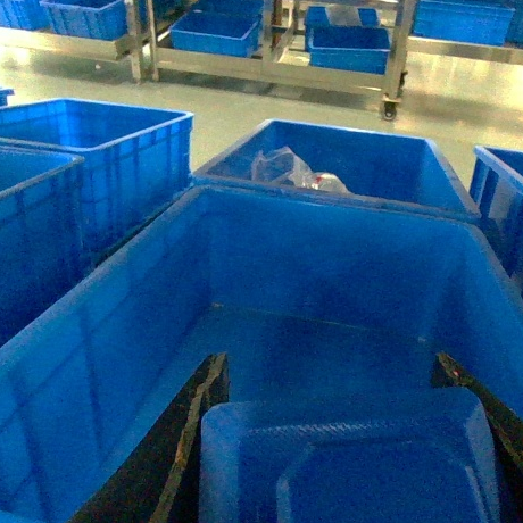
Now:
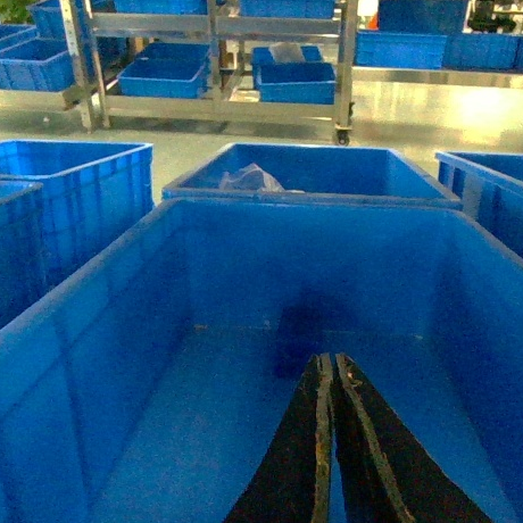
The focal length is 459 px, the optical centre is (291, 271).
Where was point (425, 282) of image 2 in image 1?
[433, 289]
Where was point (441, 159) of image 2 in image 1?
[478, 156]
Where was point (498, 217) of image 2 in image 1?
[521, 228]
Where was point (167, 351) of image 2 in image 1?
[183, 329]
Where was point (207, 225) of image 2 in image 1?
[231, 214]
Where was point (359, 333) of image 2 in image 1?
[365, 329]
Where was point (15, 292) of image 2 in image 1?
[54, 258]
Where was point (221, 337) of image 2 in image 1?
[235, 318]
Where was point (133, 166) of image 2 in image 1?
[172, 136]
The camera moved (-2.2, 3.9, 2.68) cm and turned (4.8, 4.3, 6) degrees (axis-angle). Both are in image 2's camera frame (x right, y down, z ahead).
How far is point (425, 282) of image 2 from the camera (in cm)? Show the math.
Same point in image 1: (433, 289)
Lens distortion: small
Corrected for the turn = (433, 289) rotated by (-4.8, -4.3, -6) degrees = (400, 314)
Parallax in y = 314 - 282 = 32 px
Pixels from centre = 314 - 271 = 43 px
Depth = (focal length · move down - pixels from centre · move ahead) / parallax = (459 · 3.9 - 43 · 2.68) / 32 = (1790.1 - 115.24) / 32 = 1674.86 / 32 = 52.3 cm
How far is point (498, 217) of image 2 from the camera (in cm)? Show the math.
Same point in image 1: (521, 228)
Lens distortion: small
Corrected for the turn = (521, 228) rotated by (-4.8, -4.3, -6) degrees = (475, 246)
Parallax in y = 246 - 217 = 29 px
Pixels from centre = 246 - 271 = -25 px
Depth = (focal length · move down - pixels from centre · move ahead) / parallax = (459 · 3.9 - (-25) · 2.68) / 29 = (1790.1 - (-67)) / 29 = 1857.1 / 29 = 64.0 cm
